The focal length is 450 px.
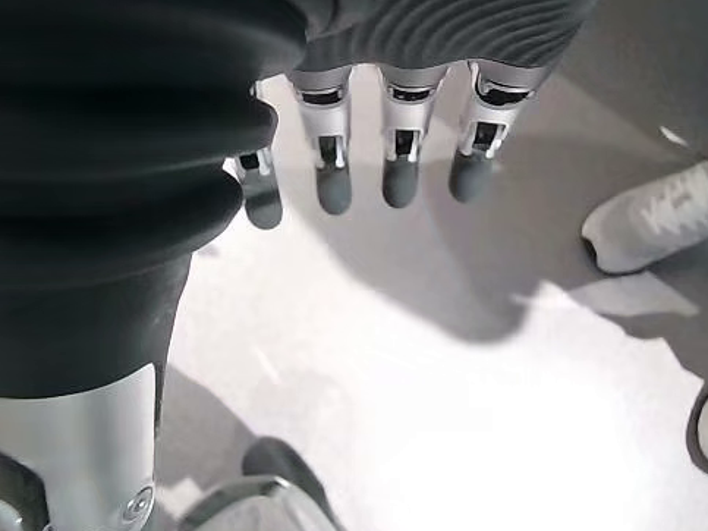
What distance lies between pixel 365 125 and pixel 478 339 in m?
0.348

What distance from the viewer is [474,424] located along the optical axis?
56.5cm

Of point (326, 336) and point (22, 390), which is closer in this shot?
point (22, 390)

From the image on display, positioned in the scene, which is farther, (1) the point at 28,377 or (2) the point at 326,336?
(2) the point at 326,336

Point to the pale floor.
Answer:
(493, 401)

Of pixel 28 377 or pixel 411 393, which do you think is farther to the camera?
pixel 411 393

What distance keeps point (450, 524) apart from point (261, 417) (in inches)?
10.32

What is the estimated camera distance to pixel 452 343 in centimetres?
59.1

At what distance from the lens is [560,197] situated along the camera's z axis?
0.635 metres

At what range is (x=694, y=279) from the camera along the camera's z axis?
0.602 metres

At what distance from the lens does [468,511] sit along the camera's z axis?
53.3cm

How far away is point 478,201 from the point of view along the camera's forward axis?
638 mm

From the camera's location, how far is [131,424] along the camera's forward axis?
0.066m

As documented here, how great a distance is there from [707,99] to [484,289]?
0.455 metres

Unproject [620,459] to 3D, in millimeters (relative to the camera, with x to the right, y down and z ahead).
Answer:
(331, 242, 547)

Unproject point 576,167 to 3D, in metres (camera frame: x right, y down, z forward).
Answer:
(0.322, -0.140, 0.645)

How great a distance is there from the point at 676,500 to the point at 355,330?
44.3 centimetres

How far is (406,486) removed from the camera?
1.787ft
